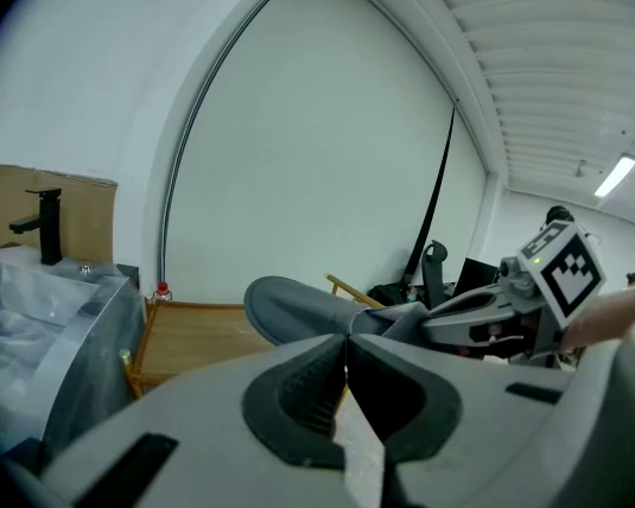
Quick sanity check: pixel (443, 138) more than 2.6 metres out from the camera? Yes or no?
no
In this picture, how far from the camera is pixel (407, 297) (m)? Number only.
1.36
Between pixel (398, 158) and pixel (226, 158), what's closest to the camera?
pixel (226, 158)
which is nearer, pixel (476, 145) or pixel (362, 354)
pixel (362, 354)
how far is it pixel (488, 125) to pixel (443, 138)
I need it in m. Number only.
1.06
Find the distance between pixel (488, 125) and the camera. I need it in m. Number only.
1.30
